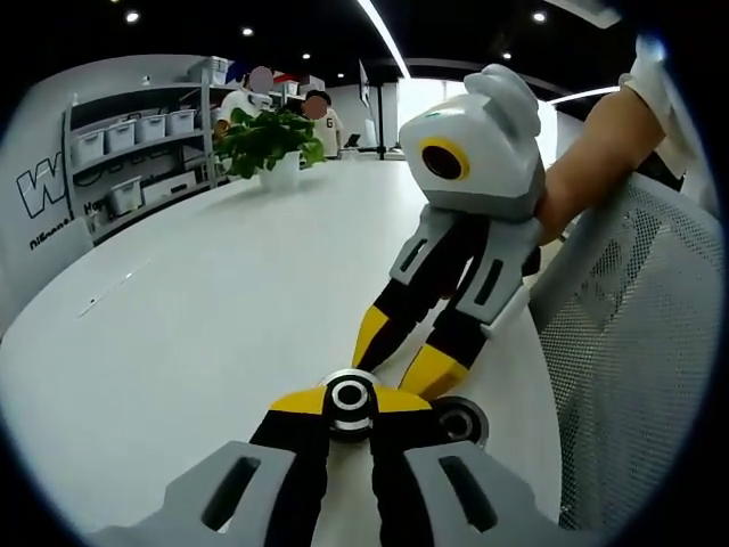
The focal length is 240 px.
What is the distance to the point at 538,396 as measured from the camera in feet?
0.405

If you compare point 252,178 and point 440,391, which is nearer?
point 440,391

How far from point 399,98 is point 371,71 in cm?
93.4

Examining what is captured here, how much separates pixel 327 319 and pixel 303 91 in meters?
4.714

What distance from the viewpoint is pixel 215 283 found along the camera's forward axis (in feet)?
0.839

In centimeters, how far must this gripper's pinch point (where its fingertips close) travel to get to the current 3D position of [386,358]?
4.4

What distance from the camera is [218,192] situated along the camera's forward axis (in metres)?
0.896

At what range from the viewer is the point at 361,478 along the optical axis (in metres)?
0.094

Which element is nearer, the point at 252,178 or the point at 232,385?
the point at 232,385

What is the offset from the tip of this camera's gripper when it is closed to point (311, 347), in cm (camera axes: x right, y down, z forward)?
(-4.1, -0.5, 6.3)

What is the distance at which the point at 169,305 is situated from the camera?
8.44 inches

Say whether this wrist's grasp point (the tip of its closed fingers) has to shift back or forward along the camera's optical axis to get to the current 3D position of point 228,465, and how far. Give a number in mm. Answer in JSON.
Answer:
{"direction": "back", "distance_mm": 72}

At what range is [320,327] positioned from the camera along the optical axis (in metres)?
0.196

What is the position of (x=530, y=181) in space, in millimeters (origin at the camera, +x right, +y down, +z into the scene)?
(78, -44, 83)

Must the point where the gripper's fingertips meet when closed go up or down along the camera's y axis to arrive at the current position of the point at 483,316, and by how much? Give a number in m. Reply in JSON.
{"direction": "up", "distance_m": 0.040}

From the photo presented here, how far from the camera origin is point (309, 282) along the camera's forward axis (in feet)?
0.843

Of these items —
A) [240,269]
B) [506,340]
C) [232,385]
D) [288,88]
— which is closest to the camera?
[232,385]

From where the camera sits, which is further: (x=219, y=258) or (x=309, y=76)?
(x=309, y=76)

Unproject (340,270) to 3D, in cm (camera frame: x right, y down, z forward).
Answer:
(-2.3, -0.9, 27.7)

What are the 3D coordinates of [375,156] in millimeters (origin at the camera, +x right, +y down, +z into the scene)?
(132, -1046, 1890)

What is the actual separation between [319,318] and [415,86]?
19.784 ft

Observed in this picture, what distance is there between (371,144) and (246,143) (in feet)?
5.323

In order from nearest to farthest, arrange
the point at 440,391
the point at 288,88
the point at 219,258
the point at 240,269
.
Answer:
1. the point at 440,391
2. the point at 240,269
3. the point at 219,258
4. the point at 288,88

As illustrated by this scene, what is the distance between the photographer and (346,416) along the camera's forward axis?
0.367 feet

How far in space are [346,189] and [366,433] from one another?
26.50 inches

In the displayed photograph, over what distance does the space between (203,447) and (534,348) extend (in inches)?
10.27

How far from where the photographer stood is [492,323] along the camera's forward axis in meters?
0.101
